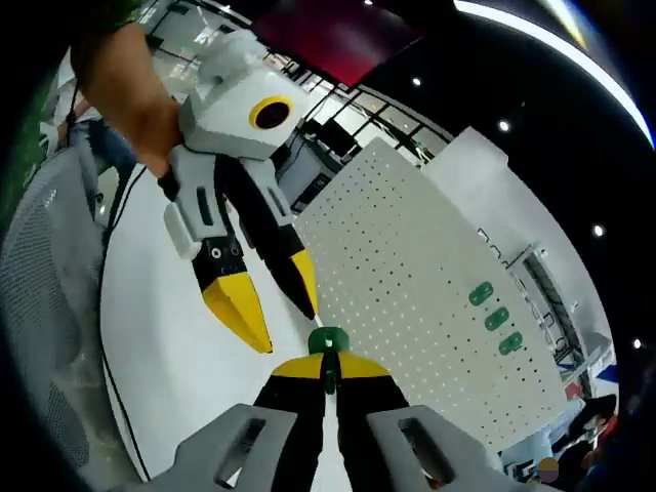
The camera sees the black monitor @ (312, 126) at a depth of 97.6 in.
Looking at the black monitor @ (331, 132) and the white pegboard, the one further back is the black monitor.
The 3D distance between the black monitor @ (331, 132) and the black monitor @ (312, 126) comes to 10.7 in.
